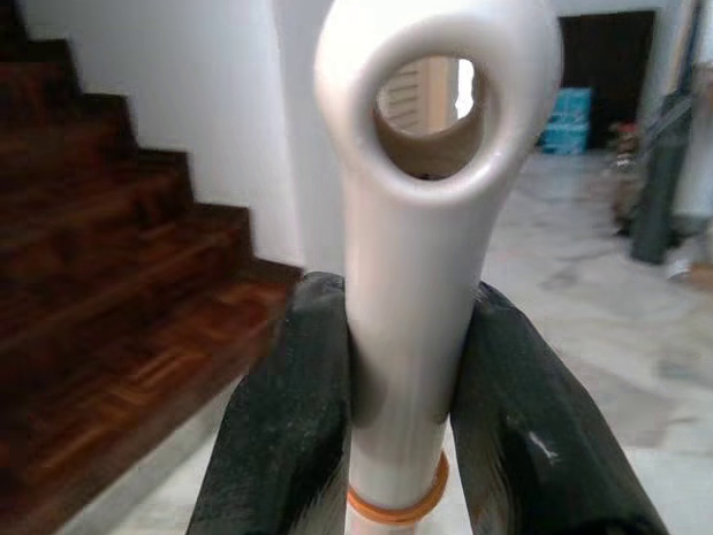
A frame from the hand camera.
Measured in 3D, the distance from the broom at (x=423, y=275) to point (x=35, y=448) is 101.5 cm.
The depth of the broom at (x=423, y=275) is 6.5 cm.
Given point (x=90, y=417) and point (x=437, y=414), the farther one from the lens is point (x=90, y=417).
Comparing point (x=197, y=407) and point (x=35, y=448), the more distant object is point (x=197, y=407).
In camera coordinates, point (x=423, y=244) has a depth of 6.3 cm.
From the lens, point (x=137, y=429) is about 87.2 cm away.
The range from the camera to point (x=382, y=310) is 7.2 cm.
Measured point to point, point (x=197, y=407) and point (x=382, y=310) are 101.3 cm apart.
